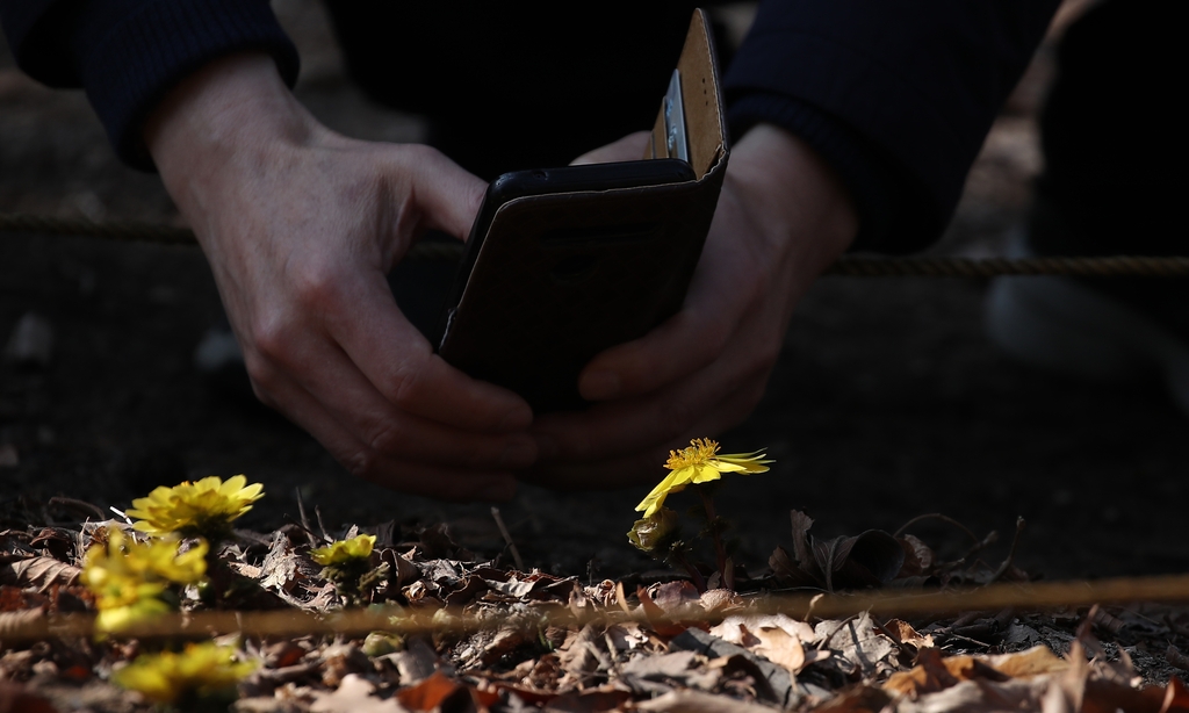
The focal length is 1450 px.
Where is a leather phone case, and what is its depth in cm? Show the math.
Pixel: (592, 259)
Endpoints: (485, 376), (721, 95)
Span in the image = √((721 - 485)² + (376 - 95)²) = 367 px
Physical span ≈ 12.5 cm
Depth = focal length × physical span / span in the image = 1450 × 12.5 / 367 = 49.4 cm
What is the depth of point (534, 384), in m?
0.543
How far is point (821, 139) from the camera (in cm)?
58.3
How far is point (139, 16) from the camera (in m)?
0.560
